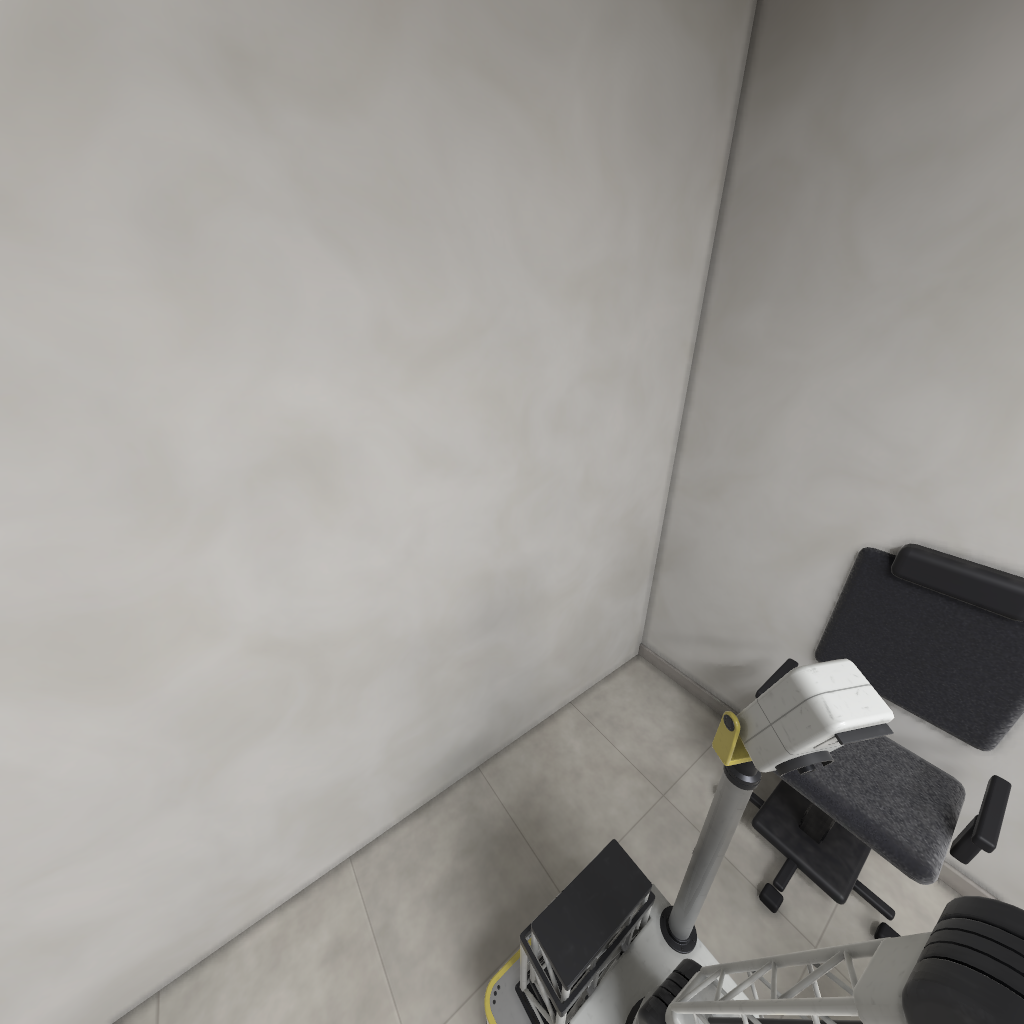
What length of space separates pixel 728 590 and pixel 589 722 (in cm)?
98.3

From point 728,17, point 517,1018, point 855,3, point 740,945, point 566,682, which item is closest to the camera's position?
point 517,1018

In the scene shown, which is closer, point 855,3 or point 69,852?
point 69,852

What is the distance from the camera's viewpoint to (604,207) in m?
1.238

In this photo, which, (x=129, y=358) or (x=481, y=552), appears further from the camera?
(x=481, y=552)

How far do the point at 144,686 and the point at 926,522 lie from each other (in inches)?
89.28

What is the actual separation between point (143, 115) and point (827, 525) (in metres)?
2.116

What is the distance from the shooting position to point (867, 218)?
48.47 inches

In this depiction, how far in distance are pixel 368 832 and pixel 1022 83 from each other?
2995 mm

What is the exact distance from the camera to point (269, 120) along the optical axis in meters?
0.746

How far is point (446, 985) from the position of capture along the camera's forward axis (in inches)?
51.22

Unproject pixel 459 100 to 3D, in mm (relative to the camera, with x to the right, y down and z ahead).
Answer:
(-118, -928, 913)

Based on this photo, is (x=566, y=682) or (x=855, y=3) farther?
(x=566, y=682)

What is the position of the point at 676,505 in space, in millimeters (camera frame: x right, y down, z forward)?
(833, -33, 2049)

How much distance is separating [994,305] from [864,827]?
153.1cm

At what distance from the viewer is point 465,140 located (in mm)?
949

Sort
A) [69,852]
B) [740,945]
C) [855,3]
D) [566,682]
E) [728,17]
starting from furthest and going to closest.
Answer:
[566,682]
[740,945]
[728,17]
[855,3]
[69,852]

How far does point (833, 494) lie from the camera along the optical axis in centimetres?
149.2

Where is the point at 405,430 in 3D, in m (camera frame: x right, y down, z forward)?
(-0.293, -0.225, 1.115)

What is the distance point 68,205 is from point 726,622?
2.452 metres

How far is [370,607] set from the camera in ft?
4.110

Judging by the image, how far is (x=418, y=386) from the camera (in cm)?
109.3

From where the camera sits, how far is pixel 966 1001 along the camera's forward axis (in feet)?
1.020
